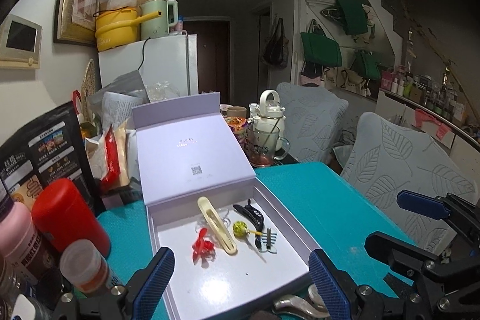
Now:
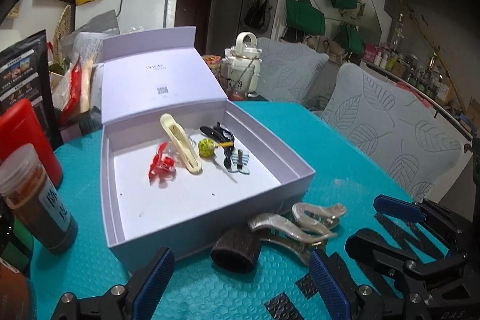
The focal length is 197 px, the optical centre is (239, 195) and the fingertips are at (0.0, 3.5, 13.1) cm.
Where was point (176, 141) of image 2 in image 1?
[213, 225]
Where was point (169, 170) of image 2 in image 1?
[209, 253]
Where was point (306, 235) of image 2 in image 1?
[317, 312]
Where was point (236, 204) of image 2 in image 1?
[267, 294]
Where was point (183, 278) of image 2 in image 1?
out of view
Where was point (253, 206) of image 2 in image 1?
[278, 292]
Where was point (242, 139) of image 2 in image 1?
[270, 216]
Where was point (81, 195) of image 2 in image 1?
[131, 266]
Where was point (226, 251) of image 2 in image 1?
out of view
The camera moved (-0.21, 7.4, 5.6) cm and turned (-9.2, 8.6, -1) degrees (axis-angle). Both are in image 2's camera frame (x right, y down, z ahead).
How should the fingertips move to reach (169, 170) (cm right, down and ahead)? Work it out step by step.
In image 1: (209, 253)
Lens distortion: too large to triangulate
Depth ≈ 24.7 cm
Right of the camera ≈ -9.3 cm
Down from the camera ≈ -3.3 cm
Offset = (right, down, depth) - fingertips = (-9.3, -3.3, 24.7) - (0.0, 3.5, 13.1) = (-9.3, -6.8, 11.6) cm
Between the fingers? no
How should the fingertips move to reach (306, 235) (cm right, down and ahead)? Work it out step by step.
In image 1: (317, 312)
Lens distortion: too large to triangulate
Depth ≈ 17.8 cm
Right of the camera ≈ 6.4 cm
Down from the camera ≈ 3.8 cm
Offset = (right, down, depth) - fingertips = (6.4, 3.8, 17.8) - (0.0, 3.5, 13.1) = (6.4, 0.3, 4.7) cm
Between the fingers? no
